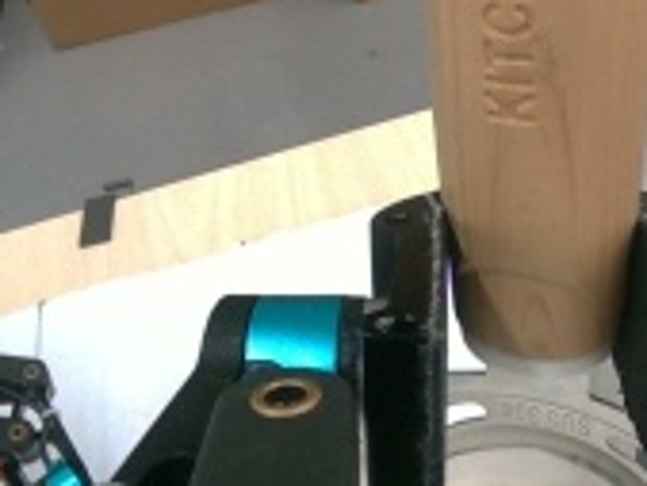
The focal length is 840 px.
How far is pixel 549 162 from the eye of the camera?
0.088 m

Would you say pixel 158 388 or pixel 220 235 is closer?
pixel 158 388

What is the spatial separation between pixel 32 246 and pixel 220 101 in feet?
3.829

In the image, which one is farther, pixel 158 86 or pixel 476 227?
pixel 158 86

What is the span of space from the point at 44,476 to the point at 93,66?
1.705m

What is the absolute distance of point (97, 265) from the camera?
1.834 ft

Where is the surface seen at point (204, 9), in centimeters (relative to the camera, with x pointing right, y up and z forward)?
(-25.9, 52.7, 192.8)

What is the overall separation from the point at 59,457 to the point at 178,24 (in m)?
1.747

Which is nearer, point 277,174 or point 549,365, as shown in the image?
point 549,365

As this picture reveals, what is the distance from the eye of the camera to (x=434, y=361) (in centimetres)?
7.6

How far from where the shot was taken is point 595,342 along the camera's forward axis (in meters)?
0.103

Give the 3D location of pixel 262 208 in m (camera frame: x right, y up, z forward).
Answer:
(-0.038, 0.023, 0.560)

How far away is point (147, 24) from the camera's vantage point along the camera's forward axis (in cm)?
193.5

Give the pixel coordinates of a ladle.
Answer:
(557,63)

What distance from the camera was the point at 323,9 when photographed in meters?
1.863

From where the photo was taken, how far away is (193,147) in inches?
64.74

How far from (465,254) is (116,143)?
1.663 metres

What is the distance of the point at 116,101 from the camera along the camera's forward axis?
1.798 metres
